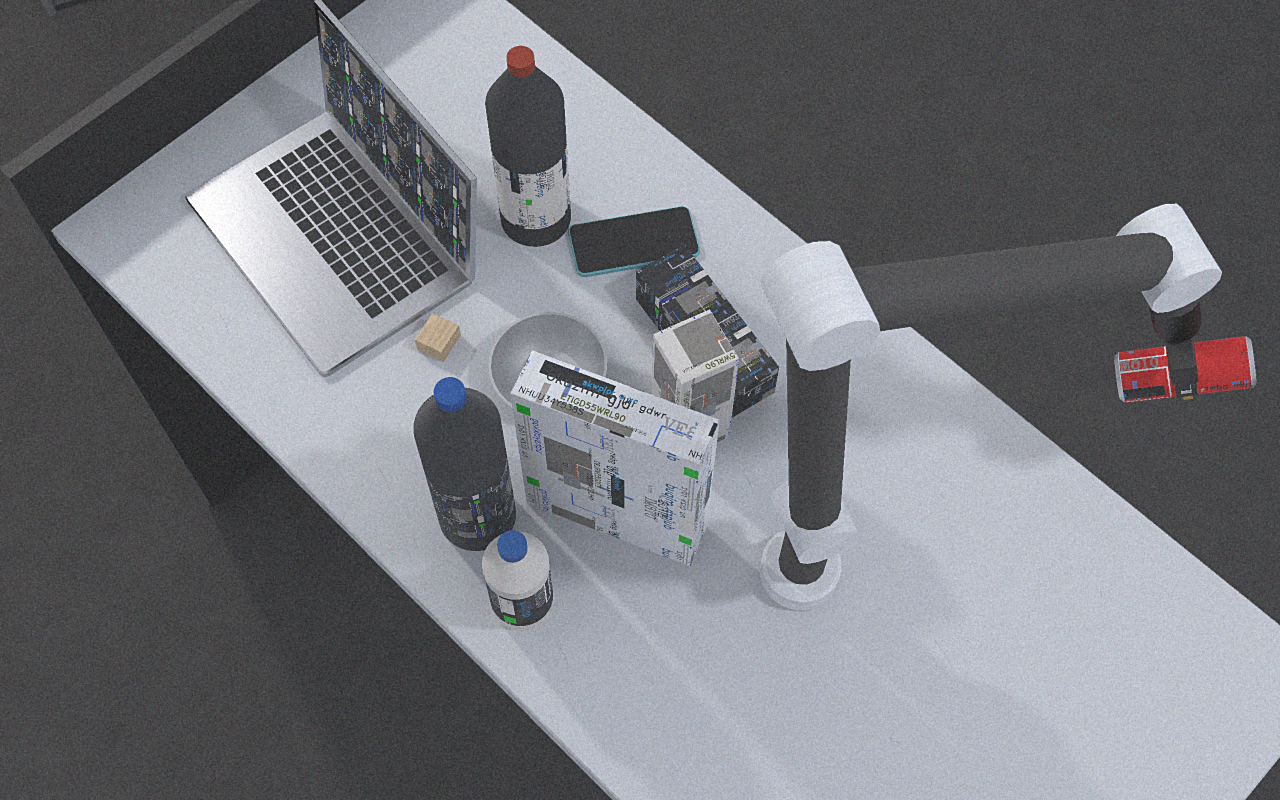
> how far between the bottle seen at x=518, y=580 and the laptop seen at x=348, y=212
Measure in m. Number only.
0.59
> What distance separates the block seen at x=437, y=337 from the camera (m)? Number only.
1.86
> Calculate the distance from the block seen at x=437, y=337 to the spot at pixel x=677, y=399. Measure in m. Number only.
0.33
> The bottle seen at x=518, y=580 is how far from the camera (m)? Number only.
1.61
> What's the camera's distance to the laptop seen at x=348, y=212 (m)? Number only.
1.95
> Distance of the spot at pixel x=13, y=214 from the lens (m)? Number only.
3.00
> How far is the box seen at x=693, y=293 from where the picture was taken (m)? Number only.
1.84
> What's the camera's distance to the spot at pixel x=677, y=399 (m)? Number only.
1.69
